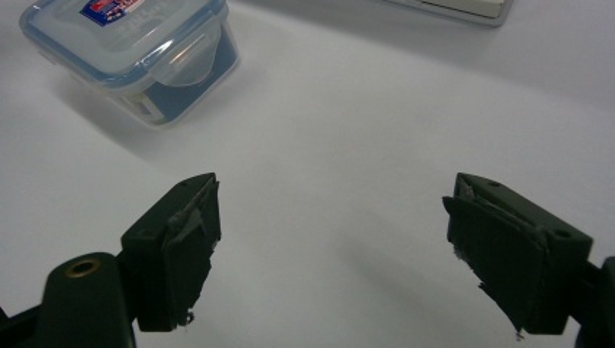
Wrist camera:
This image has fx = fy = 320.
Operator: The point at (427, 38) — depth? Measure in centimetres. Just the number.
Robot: 21.1
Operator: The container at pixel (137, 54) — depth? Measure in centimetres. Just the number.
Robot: 16.7
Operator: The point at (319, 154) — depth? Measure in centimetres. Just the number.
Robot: 18.0
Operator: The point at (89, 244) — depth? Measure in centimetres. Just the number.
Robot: 17.3
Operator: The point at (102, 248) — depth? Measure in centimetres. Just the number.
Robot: 17.1
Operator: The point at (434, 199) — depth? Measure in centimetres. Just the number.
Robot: 15.8
